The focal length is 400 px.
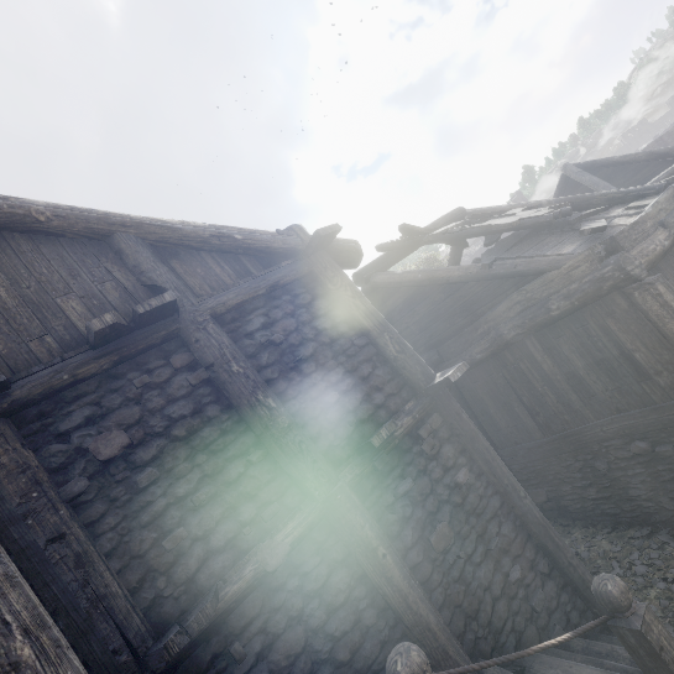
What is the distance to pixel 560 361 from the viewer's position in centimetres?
770

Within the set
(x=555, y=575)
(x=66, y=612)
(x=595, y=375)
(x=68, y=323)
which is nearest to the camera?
(x=66, y=612)

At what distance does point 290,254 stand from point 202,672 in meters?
5.29

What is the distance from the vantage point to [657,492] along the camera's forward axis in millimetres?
7198

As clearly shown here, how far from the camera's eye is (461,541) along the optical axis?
17.5 feet

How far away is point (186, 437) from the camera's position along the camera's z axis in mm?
4498

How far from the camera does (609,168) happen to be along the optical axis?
17.5m

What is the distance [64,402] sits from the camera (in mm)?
4145

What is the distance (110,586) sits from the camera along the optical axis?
3533 mm

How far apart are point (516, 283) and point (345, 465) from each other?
5280 millimetres

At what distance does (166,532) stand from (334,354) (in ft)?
10.2

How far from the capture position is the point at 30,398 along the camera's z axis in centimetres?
395

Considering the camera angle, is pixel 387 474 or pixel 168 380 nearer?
pixel 168 380

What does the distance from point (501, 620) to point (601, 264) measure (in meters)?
5.73

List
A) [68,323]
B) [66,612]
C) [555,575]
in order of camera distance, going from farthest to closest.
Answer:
1. [555,575]
2. [68,323]
3. [66,612]

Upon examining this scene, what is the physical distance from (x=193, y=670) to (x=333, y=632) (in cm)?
143

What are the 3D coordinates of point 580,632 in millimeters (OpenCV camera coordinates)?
(1969, 2392, 3126)

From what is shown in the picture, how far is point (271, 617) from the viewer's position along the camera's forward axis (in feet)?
13.1

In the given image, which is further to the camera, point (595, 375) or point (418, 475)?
point (595, 375)

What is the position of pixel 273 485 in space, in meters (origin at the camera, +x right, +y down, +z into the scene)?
(-0.74, 1.76, 4.61)

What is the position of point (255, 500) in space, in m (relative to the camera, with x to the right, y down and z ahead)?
(-0.93, 1.87, 4.46)

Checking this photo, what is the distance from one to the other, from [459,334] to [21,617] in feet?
29.1

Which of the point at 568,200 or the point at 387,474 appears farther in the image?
the point at 568,200
